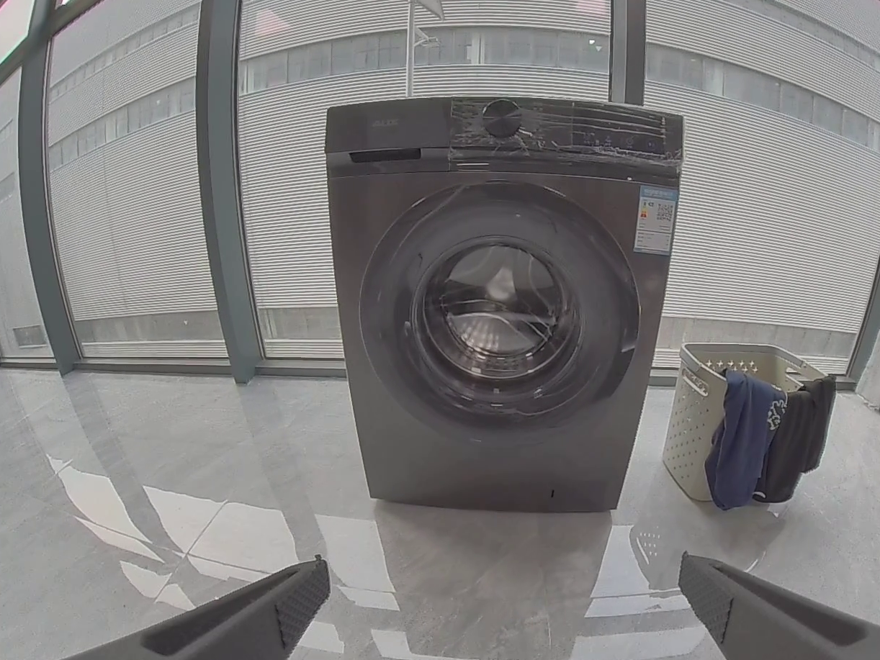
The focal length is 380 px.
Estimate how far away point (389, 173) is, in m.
0.545
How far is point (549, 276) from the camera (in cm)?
61.6
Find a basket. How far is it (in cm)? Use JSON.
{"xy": [701, 386], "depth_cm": 81.1}
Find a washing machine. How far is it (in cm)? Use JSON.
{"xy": [504, 233], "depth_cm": 58.7}
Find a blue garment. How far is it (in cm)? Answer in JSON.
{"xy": [753, 406], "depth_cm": 68.8}
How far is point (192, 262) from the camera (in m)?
1.308
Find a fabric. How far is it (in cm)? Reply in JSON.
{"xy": [796, 448], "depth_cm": 75.0}
